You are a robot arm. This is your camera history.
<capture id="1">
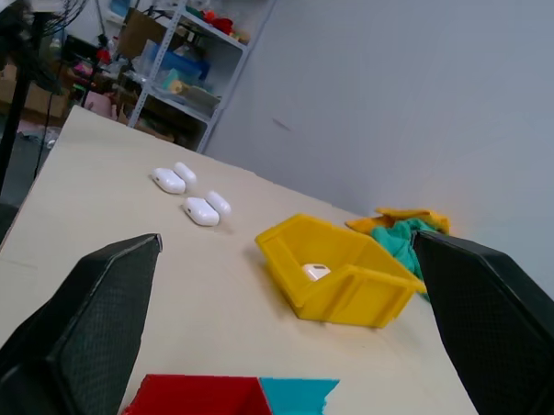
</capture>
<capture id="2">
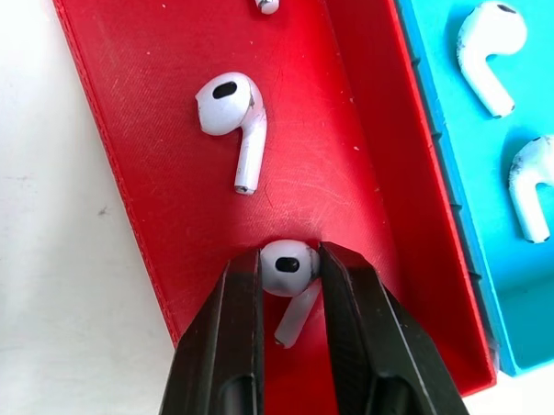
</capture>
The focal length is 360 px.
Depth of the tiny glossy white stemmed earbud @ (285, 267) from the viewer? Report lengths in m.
0.098 meters
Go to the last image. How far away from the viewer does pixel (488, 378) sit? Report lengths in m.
0.094 meters
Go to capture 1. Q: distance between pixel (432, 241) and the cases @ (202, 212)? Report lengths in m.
0.422 meters
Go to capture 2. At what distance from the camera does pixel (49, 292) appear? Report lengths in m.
0.103 meters
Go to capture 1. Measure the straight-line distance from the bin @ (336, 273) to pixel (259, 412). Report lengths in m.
0.187 meters
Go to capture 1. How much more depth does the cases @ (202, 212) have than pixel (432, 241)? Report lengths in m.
0.398 meters
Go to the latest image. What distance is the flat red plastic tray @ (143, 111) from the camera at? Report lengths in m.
0.104 meters
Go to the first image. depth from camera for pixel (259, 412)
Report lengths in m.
0.221 meters
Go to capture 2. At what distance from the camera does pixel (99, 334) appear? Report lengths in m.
0.105 meters
